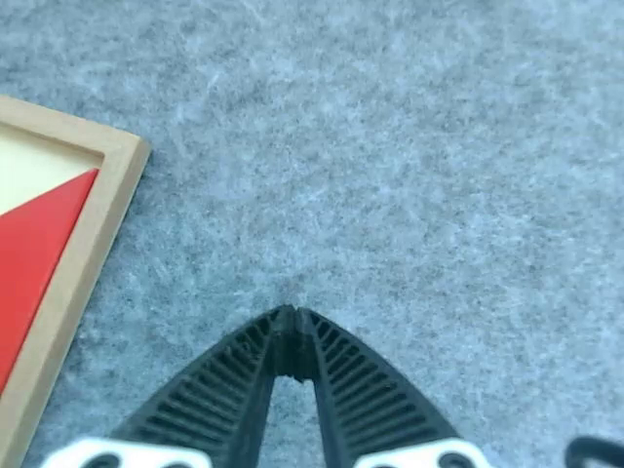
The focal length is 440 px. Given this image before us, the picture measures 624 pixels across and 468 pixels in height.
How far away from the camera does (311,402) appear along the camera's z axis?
13.3 cm

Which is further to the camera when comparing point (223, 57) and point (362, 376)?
point (223, 57)

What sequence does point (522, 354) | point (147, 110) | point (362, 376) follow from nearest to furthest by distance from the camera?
1. point (362, 376)
2. point (522, 354)
3. point (147, 110)

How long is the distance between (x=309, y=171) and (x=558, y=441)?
0.109 m

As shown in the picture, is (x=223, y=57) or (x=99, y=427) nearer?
(x=99, y=427)

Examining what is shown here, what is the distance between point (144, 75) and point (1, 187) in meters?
0.065

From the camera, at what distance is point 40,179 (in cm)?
15.6

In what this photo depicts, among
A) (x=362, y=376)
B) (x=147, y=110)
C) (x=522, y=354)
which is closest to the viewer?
(x=362, y=376)

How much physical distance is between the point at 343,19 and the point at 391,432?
0.137 meters

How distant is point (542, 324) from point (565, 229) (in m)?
0.030

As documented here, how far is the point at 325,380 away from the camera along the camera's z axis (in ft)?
0.314

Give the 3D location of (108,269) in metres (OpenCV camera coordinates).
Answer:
(-0.073, 0.012, 0.149)

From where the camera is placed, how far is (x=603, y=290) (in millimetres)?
130

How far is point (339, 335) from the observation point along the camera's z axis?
0.363 ft

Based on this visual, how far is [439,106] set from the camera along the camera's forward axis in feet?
0.483

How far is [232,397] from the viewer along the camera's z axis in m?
0.091

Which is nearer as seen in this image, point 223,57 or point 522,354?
point 522,354

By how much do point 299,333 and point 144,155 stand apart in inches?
3.35

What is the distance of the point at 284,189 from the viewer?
14.7 cm

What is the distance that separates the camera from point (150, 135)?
158 mm

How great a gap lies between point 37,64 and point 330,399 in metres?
0.169

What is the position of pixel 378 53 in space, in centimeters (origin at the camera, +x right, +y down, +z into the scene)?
(1.9, -6.3, 15.4)

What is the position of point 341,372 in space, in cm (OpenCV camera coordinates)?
(0.4, 3.1, 9.8)
